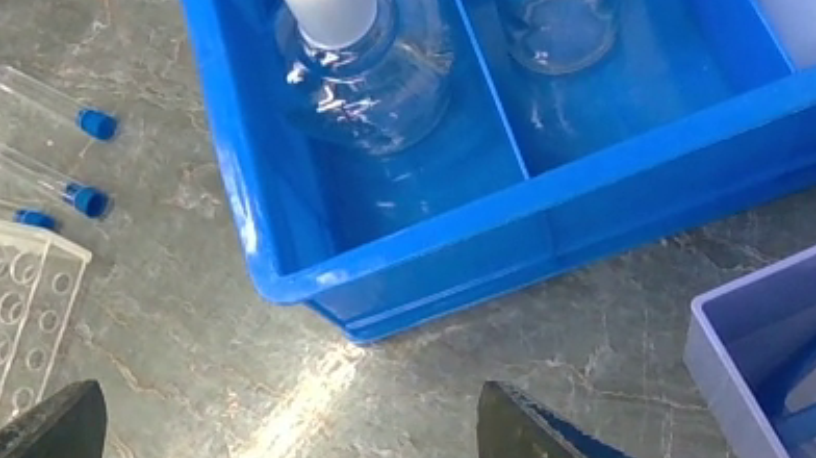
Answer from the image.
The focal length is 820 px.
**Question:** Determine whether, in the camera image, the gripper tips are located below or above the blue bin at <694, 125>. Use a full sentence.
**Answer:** In the camera image, the gripper tips are below the blue bin at <694, 125>.

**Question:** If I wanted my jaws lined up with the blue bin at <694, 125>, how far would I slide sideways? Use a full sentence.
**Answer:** The side-to-side move that centers the gripper on the blue bin at <694, 125> is 11.1cm right.

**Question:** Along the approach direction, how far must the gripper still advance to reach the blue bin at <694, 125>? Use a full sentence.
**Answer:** The forward offset of the blue bin at <694, 125> from the gripper's fingertips along the tool axis is 9.8cm.

